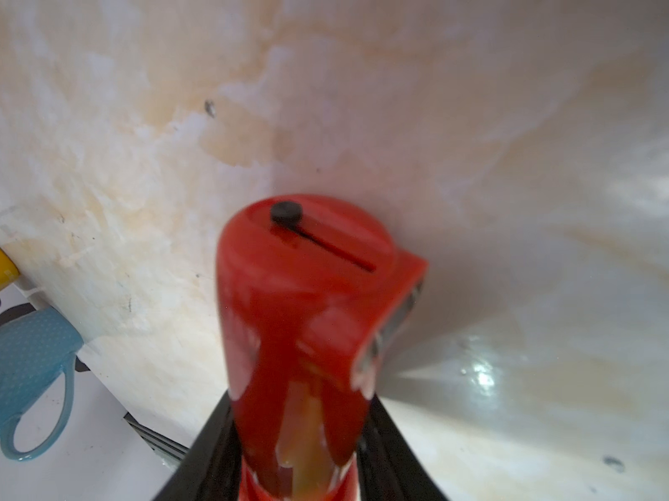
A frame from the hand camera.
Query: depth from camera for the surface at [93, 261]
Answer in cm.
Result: around 15.8cm
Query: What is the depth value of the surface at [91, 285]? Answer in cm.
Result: around 18.3cm
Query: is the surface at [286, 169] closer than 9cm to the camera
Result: yes
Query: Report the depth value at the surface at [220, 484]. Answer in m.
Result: around 0.067m
